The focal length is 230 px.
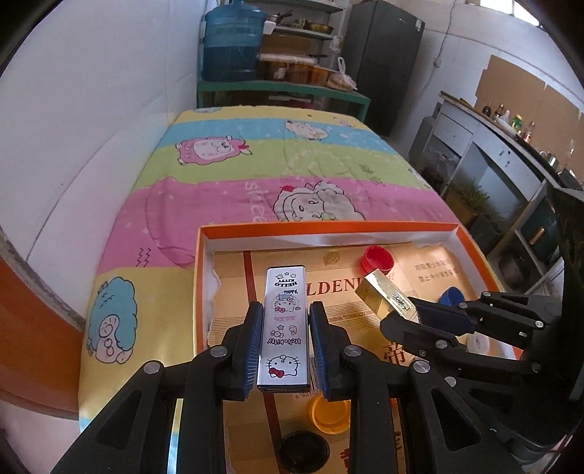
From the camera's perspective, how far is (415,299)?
0.464ft

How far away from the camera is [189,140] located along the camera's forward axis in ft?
1.082

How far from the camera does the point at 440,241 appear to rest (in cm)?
24.2

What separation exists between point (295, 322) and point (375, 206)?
21.6cm

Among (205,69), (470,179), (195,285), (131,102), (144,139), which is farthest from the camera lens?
(470,179)

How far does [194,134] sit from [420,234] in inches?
15.59

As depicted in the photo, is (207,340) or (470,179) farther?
(470,179)

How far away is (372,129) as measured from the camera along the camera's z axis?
192.6 centimetres

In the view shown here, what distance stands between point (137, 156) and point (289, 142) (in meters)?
0.252

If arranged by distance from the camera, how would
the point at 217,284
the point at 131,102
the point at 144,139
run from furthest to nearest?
1. the point at 144,139
2. the point at 131,102
3. the point at 217,284

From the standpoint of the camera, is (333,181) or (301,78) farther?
(301,78)

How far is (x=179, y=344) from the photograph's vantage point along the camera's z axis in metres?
0.133

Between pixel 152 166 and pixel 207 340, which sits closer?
pixel 207 340

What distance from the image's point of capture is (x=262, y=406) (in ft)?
0.370

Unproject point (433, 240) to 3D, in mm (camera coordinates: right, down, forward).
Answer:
(180, -12, 238)

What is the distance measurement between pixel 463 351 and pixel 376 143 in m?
0.477

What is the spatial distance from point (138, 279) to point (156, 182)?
0.148 metres

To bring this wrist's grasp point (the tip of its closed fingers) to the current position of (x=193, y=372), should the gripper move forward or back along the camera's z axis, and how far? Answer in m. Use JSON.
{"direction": "back", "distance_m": 0.066}

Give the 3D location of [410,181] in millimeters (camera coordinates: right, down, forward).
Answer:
(221, -124, 350)

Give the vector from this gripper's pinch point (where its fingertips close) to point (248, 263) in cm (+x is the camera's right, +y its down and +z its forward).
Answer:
(-3.2, -2.3, 5.3)

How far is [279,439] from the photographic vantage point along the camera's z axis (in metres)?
0.101

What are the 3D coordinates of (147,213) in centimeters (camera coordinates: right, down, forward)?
(-15.2, -3.9, 20.7)

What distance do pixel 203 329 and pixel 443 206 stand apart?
0.395 m

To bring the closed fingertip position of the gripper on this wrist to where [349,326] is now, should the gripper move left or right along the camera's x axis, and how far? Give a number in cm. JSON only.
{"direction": "right", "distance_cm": 4.6}

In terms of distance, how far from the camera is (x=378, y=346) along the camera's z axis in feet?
0.485

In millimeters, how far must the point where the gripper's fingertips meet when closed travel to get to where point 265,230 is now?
72

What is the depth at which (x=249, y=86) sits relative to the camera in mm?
765
